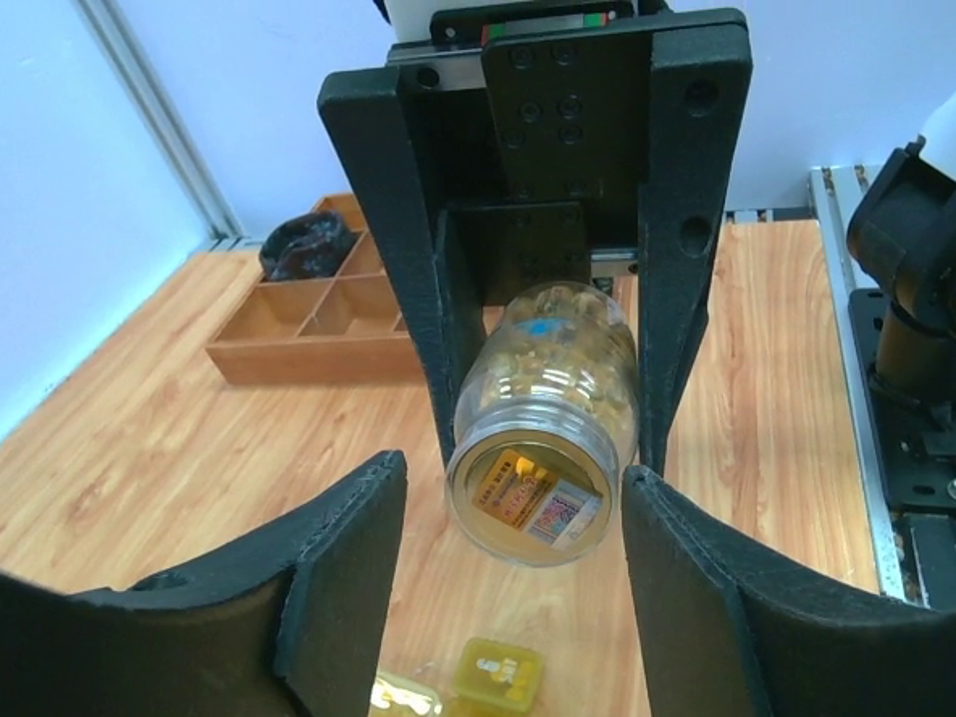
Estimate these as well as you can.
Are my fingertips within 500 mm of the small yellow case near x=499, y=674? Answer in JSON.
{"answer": true}

